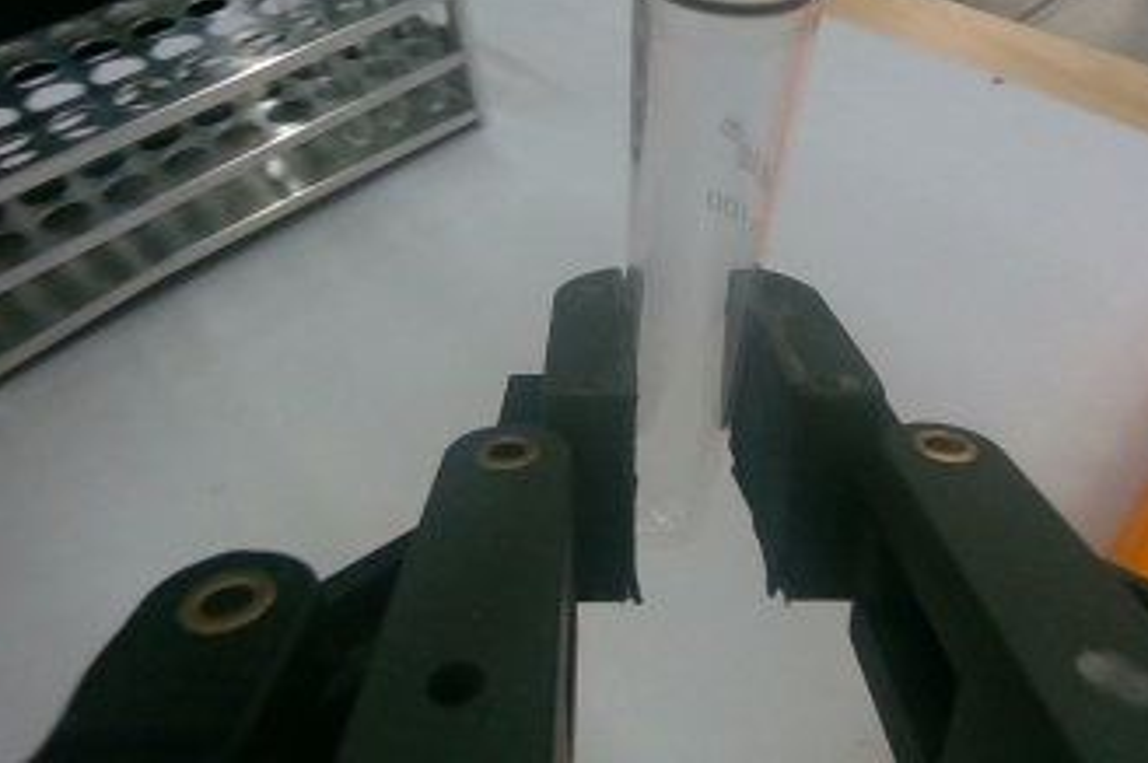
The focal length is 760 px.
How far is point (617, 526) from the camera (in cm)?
8.0
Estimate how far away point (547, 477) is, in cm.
7.0
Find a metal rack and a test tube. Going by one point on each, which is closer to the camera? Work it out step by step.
Metal rack: at (103, 145), depth ≈ 26.5 cm
Test tube: at (726, 47), depth ≈ 6.5 cm
Depths: 6.5 < 26.5
Answer: test tube
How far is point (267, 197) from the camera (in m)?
0.324
